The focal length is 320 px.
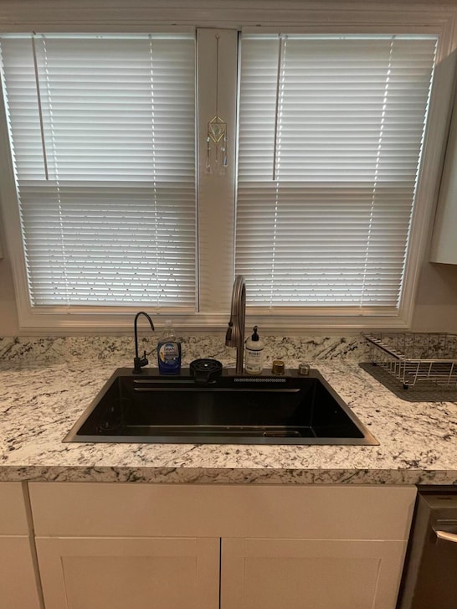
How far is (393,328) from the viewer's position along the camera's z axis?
1.51 m

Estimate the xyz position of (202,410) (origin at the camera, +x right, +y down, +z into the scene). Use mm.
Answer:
(-108, 436, 1296)

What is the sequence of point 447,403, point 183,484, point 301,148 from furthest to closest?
point 301,148 > point 447,403 > point 183,484

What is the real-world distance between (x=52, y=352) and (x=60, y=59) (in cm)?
120

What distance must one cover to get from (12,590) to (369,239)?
1743mm

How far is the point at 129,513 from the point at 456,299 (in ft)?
5.19

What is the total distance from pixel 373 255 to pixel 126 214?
3.62ft

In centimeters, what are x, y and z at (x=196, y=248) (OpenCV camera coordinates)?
(-15, -25, 140)

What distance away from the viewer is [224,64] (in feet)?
4.11

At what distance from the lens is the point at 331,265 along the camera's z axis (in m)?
1.46

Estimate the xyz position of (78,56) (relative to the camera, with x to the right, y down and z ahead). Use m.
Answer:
(-0.59, -0.96, 1.22)

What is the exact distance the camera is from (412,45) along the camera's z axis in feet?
4.24

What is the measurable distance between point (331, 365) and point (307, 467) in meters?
0.69

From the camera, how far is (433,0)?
49.8 inches

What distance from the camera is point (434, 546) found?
83 centimetres

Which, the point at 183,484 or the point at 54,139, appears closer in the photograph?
the point at 183,484

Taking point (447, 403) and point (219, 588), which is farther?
point (447, 403)

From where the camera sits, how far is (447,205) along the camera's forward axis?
1.36 metres

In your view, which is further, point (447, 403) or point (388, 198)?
point (388, 198)

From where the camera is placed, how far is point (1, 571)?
84cm

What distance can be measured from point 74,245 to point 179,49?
2.89ft

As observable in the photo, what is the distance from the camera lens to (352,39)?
50.0 inches

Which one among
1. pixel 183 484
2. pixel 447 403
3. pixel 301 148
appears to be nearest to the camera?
pixel 183 484
